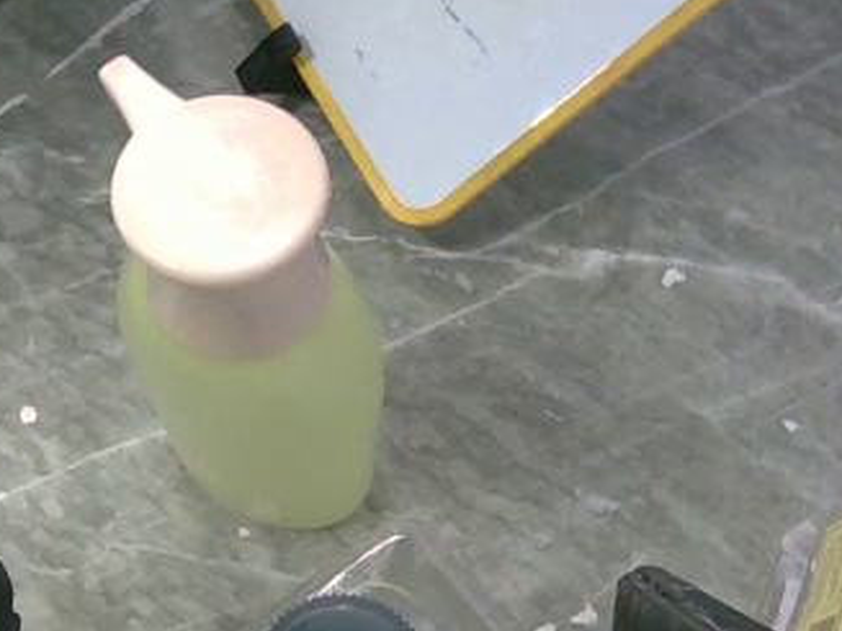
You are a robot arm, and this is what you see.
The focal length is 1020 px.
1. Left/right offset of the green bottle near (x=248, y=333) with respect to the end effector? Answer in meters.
That's 0.022 m left.
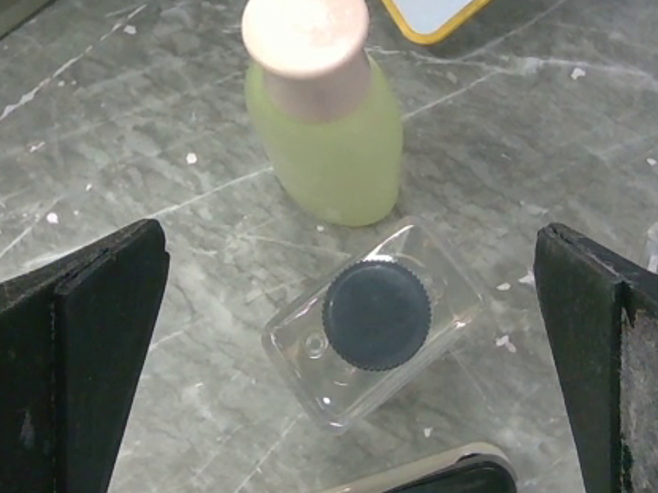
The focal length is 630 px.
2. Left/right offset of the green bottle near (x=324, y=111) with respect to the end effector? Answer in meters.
That's 0.017 m left.
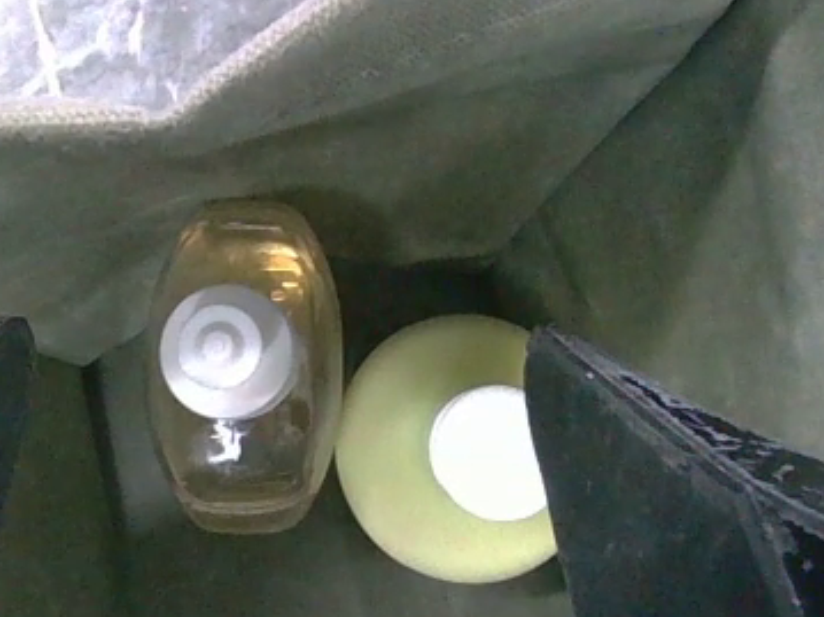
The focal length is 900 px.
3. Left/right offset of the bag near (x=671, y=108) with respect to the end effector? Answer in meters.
That's 0.077 m right.
